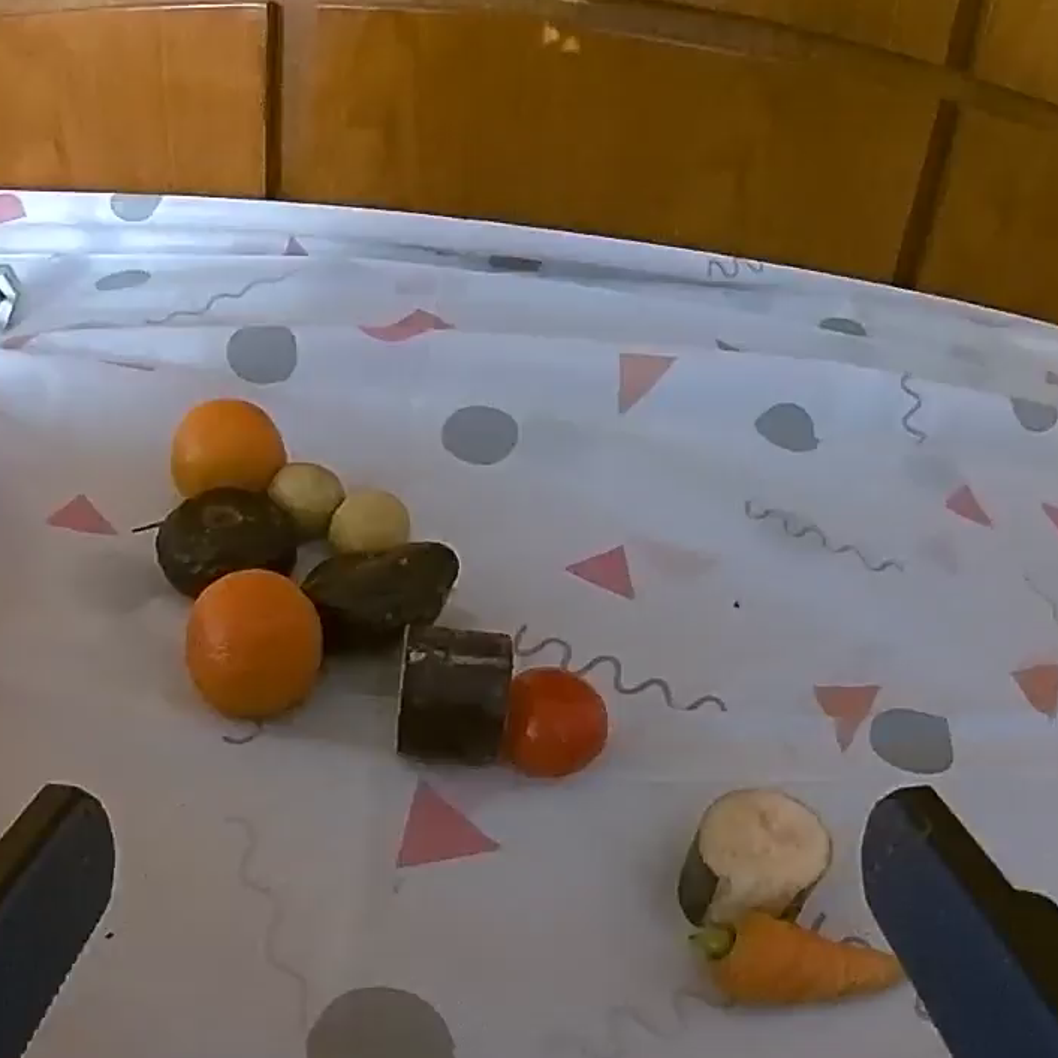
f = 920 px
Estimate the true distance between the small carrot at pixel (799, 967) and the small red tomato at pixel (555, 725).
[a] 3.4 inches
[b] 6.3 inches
[a] 3.4 inches
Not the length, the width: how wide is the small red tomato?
1.0 inches
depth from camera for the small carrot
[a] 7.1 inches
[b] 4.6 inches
[a] 7.1 inches
